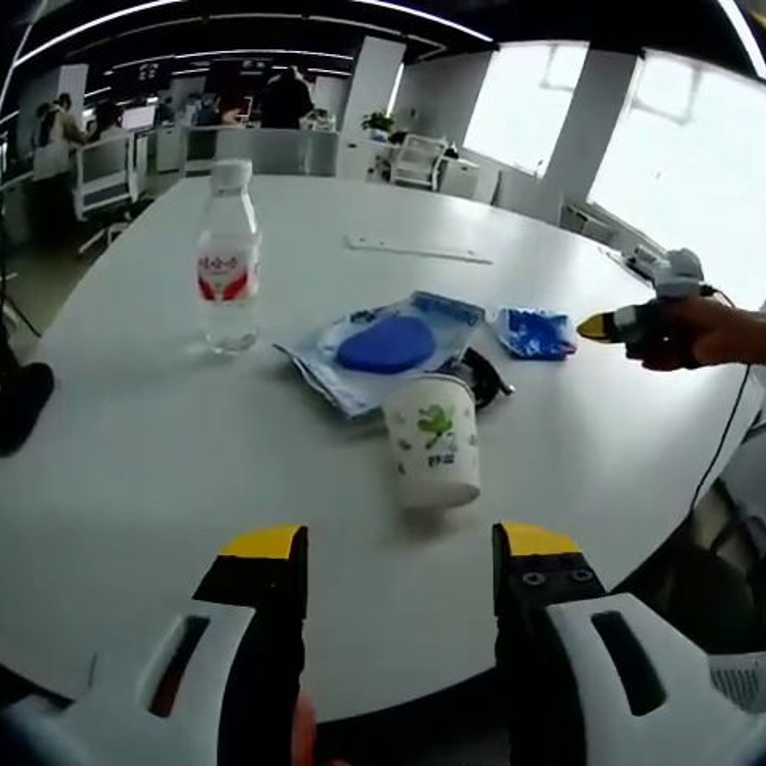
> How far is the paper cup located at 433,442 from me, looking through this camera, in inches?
about 8.1 inches
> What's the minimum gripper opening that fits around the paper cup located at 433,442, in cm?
about 5.7 centimeters
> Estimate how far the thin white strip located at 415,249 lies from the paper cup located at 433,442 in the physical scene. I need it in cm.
about 46.2 centimeters
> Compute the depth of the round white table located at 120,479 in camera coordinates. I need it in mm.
about 171 millimeters
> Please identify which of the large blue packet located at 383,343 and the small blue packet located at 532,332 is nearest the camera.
the large blue packet
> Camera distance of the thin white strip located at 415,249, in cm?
about 57.7 centimeters
